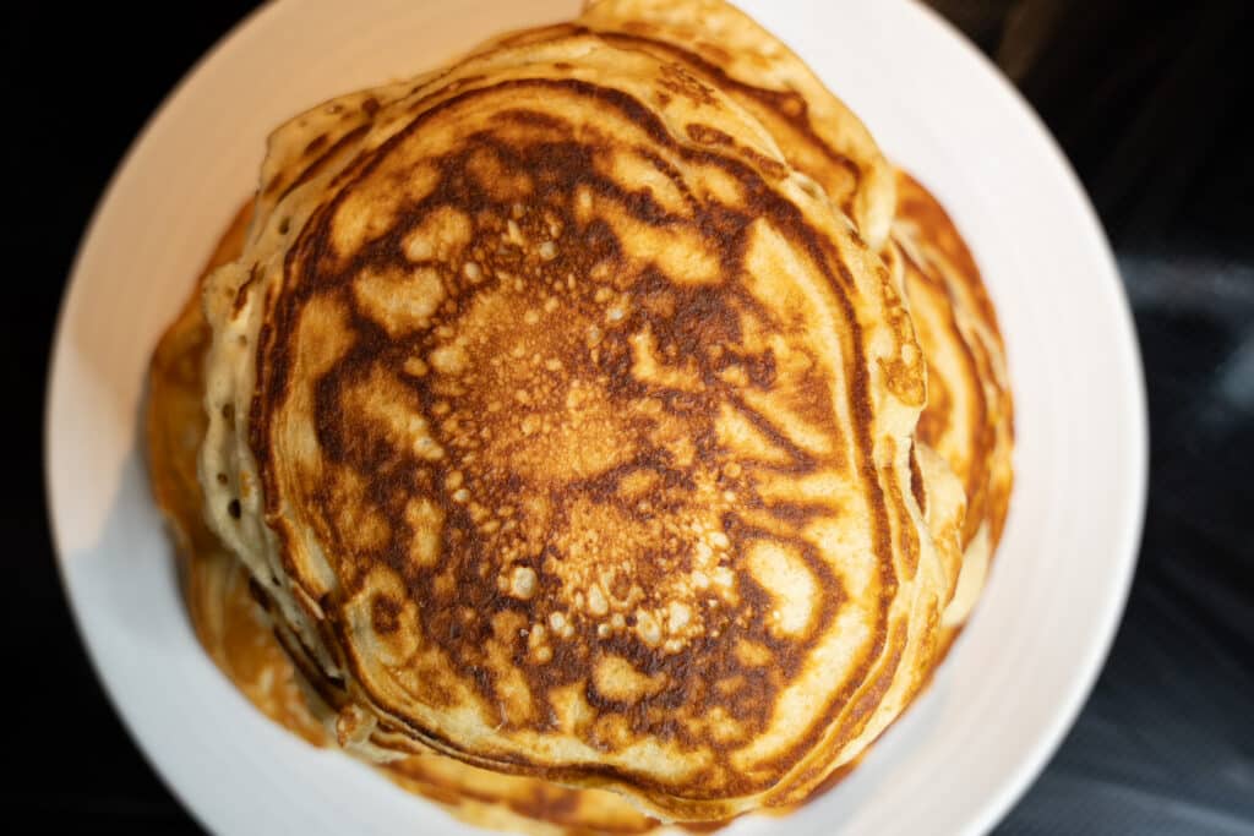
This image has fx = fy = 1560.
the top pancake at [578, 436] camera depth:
27.3cm
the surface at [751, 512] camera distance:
27.3cm
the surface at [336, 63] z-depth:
33.9cm
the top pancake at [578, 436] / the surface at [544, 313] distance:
2.2cm
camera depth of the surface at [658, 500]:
27.3cm
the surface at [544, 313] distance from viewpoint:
27.4cm
